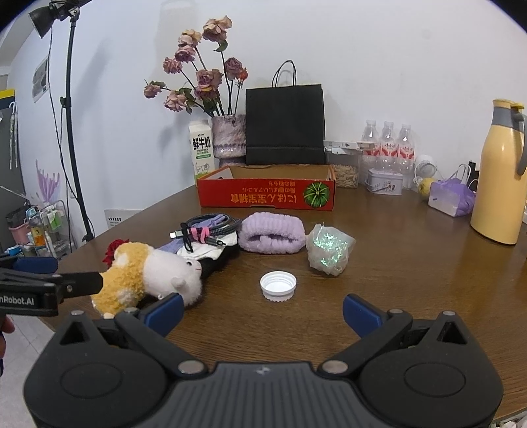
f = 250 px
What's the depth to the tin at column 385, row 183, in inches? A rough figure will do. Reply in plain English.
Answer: The tin at column 385, row 183 appears at a camera distance of 26 in.
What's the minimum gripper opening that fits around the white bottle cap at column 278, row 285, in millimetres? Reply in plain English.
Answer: The breadth of the white bottle cap at column 278, row 285 is about 42 mm.
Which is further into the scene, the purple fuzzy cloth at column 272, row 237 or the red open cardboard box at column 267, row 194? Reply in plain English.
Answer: Between the purple fuzzy cloth at column 272, row 237 and the red open cardboard box at column 267, row 194, the one lying at greater depth is the red open cardboard box.
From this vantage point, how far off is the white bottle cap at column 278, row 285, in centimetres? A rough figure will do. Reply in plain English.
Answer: In camera coordinates, the white bottle cap at column 278, row 285 has a depth of 27 cm.
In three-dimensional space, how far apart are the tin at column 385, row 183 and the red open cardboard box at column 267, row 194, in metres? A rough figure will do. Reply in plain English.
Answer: Going straight from the tin at column 385, row 183 to the red open cardboard box at column 267, row 194 covers 0.37 m.
